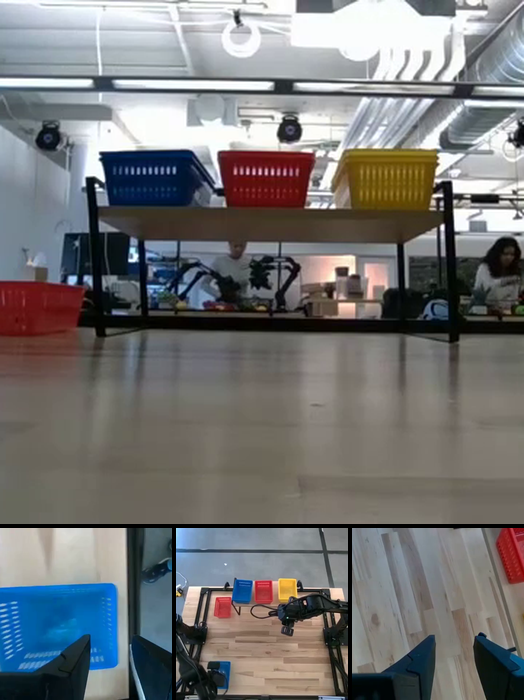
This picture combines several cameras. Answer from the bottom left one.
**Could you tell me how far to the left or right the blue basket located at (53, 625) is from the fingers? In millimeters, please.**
Roughly 86 mm left for the blue basket located at (53, 625).

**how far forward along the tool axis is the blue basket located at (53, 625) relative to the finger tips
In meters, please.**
0.134 m along the approach axis.

